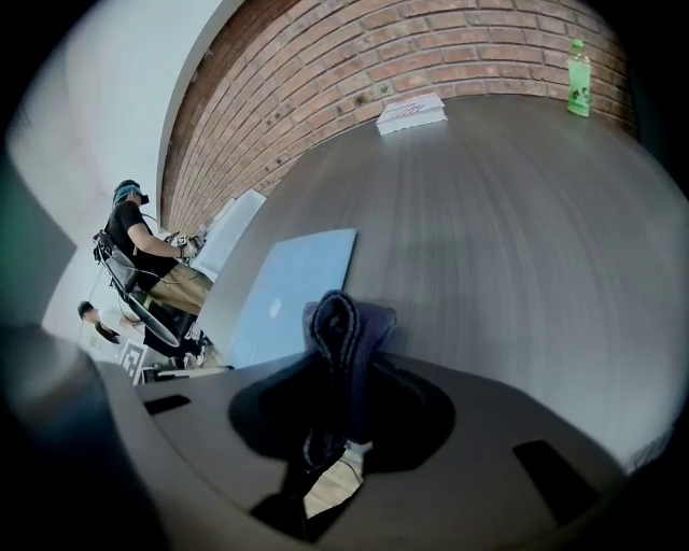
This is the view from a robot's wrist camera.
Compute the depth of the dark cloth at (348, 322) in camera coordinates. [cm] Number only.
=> 9.6
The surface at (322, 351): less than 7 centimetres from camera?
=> No.
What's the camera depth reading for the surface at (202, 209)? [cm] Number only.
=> 128.7
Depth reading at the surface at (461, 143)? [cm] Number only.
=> 18.5
